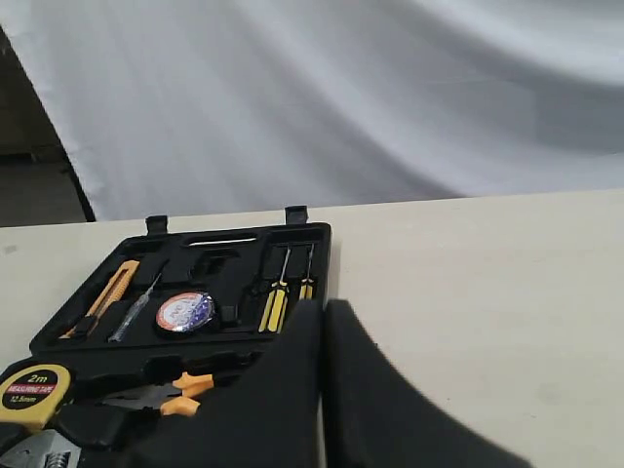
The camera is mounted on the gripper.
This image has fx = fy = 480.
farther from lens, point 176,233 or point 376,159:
point 376,159
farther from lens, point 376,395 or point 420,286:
point 420,286
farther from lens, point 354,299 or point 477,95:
point 477,95
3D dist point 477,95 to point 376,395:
80.7 centimeters
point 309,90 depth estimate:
87.7 centimeters
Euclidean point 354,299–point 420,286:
7.0 centimeters
